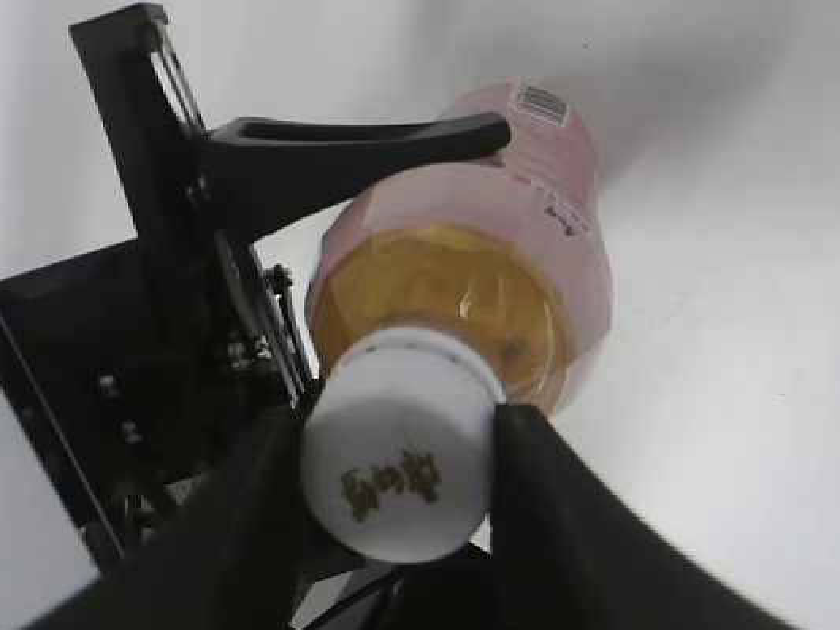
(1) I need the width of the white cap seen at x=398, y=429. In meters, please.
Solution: 0.024 m
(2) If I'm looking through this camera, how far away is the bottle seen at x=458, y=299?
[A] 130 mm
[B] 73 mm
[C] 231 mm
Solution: A
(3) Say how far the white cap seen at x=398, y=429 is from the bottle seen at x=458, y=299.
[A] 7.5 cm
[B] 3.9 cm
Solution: B
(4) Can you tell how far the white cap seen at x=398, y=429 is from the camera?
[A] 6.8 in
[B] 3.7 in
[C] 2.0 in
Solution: B
